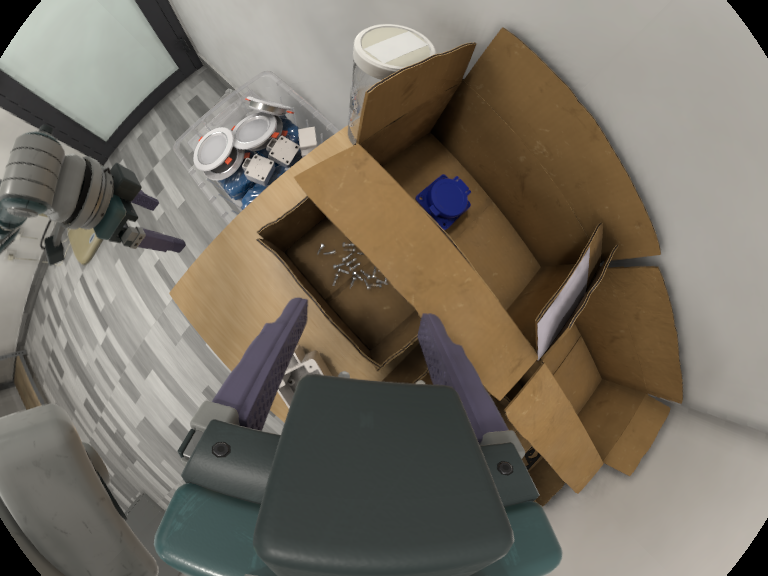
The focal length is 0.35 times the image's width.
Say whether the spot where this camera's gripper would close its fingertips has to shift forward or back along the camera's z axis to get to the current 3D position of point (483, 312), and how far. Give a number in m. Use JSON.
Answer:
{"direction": "forward", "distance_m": 0.040}

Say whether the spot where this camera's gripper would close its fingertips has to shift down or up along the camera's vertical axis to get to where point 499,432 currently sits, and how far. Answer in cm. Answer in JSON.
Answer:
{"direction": "down", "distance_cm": 2.9}

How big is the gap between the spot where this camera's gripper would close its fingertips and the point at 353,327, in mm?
139

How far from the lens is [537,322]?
0.182 metres

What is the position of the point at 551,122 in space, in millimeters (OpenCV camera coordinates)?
(145, -143, 171)

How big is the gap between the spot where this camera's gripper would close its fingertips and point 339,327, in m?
0.074

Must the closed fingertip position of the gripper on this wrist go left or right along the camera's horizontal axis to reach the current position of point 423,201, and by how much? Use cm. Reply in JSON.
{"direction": "right", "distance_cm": 5.6}

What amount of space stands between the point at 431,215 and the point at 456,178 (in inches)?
2.03

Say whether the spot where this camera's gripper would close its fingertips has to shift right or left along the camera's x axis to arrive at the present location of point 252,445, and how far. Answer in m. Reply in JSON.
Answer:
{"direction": "left", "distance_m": 0.018}

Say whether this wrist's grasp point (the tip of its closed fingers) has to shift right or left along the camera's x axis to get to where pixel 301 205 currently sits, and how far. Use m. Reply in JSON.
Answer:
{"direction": "left", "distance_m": 0.062}

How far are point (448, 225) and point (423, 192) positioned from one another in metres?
0.046

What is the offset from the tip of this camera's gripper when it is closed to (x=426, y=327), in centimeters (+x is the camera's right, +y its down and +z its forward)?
(3.7, 0.4, -1.3)

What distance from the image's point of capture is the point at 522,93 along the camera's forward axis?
17.0 centimetres

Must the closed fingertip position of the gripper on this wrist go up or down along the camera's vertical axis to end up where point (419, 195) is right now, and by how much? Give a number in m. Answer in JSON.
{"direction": "up", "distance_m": 0.121}

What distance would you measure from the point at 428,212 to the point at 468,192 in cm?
5.1

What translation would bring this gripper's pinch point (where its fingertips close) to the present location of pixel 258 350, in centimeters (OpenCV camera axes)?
(-3.9, 0.7, -6.7)

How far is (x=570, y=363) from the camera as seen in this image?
35.5 centimetres

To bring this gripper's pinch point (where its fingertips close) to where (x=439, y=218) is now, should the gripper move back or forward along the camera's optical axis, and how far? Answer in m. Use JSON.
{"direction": "forward", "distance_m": 0.121}

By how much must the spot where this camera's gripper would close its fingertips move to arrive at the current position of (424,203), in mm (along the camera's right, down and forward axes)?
(57, -112, 118)

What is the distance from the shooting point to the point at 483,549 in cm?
1.9
